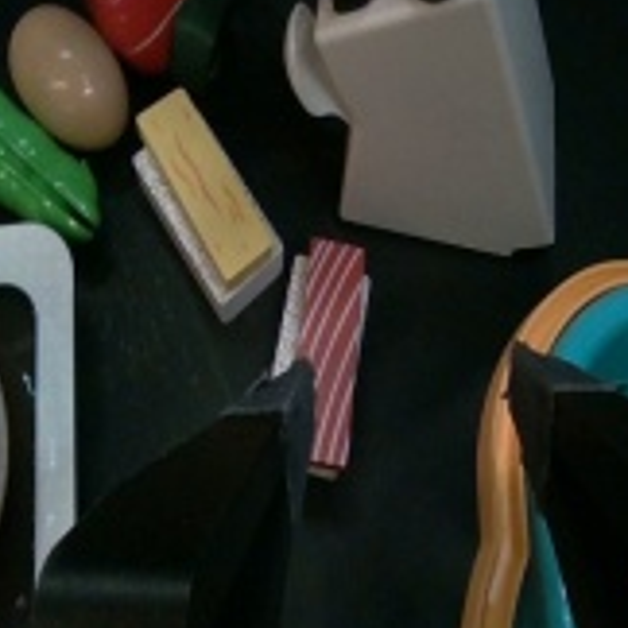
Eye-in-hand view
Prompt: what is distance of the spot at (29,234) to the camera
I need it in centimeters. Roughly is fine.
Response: 28 centimeters

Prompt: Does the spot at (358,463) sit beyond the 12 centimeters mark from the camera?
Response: Yes

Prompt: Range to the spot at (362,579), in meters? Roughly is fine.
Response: 0.28 meters

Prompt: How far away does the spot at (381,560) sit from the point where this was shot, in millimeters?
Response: 278 millimeters

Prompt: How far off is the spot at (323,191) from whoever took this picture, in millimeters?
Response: 330 millimeters

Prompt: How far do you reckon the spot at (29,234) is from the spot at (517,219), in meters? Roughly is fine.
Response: 0.23 meters

